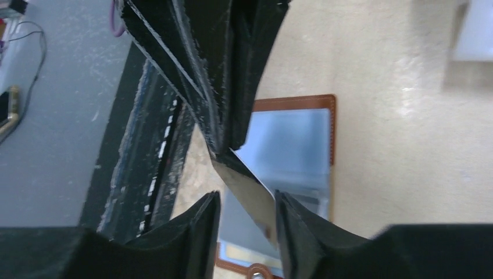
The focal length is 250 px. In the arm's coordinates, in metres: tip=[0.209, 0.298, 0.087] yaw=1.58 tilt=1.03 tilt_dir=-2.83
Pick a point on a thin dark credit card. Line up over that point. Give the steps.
Thin dark credit card: at (247, 189)
Where the gripper would land: (247, 187)
Gap right in the image ≈ 0.012 m
Gap up in the image ≈ 0.000 m
Image right, in the arm's axes = (cos(yaw), sin(yaw)) = (cos(1.58), sin(1.58)) = (-0.009, 1.000)
Image up, in the arm's axes = (-sin(yaw), cos(yaw)) = (-1.000, -0.009)
Move = gap right × image right + gap up × image up = 0.012 × (-0.009, 1.000) + 0.000 × (-1.000, -0.009) = (0.000, 0.012) m
Goal = tip + move = (0.209, 0.298) + (0.000, 0.012) = (0.209, 0.310) m
Length of the move = √(0.000² + 0.012²) = 0.012 m
Lined up before moving (within 0.02 m)? 0.012 < 0.02, so yes
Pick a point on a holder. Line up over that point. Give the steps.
Holder: at (296, 145)
Where the gripper would land: (247, 187)
Gap right in the image ≈ 0.010 m
Gap up in the image ≈ 0.032 m
Image right, in the arm's axes = (cos(yaw), sin(yaw)) = (cos(1.58), sin(1.58)) = (-0.009, 1.000)
Image up, in the arm's axes = (-sin(yaw), cos(yaw)) = (-1.000, -0.009)
Move = gap right × image right + gap up × image up = 0.010 × (-0.009, 1.000) + 0.032 × (-1.000, -0.009) = (-0.032, 0.010) m
Goal = tip + move = (0.209, 0.298) + (-0.032, 0.010) = (0.177, 0.308) m
Length of the move = √((-0.032)² + 0.010²) = 0.034 m
Lined up before moving (within 0.02 m)? 0.034 ≥ 0.02, so no
